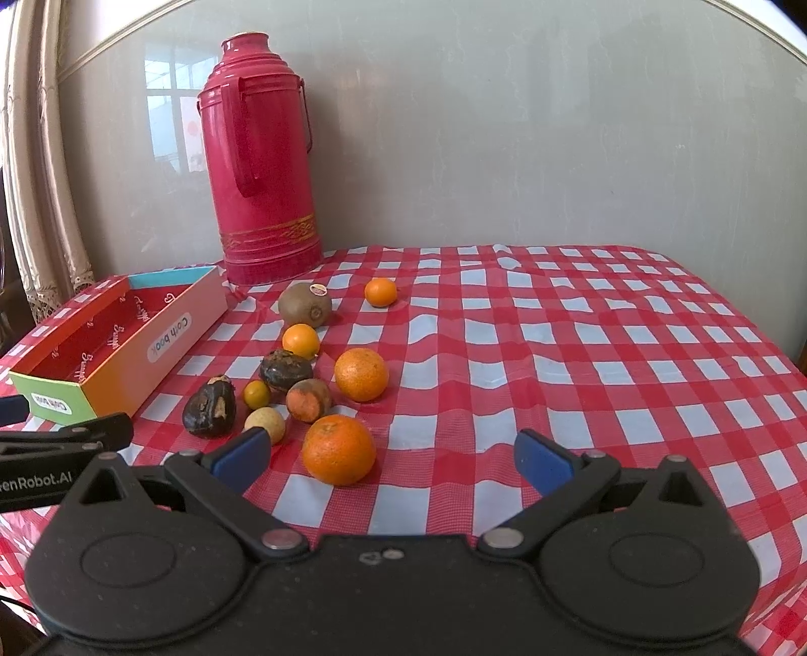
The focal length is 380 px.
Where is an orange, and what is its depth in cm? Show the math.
Position in the image: (337, 452)
Opposite edges: (304, 439), (373, 462)
Size in the image = √((373 − 304)² + (462 − 439)²) = 73 px
Physical size ≈ 4.2 cm
Distance from the camera = focal length × physical size ÷ size in the image = 380 × 4.2 ÷ 73 = 21.9 cm
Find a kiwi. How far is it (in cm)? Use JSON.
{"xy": [303, 304], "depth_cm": 36.4}
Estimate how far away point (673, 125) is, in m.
0.434
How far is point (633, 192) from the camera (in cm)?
51.4
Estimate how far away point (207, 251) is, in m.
0.671
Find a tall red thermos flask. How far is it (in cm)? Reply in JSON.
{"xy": [256, 126], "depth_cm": 39.9}
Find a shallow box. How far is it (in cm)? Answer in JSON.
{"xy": [107, 342], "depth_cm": 39.5}
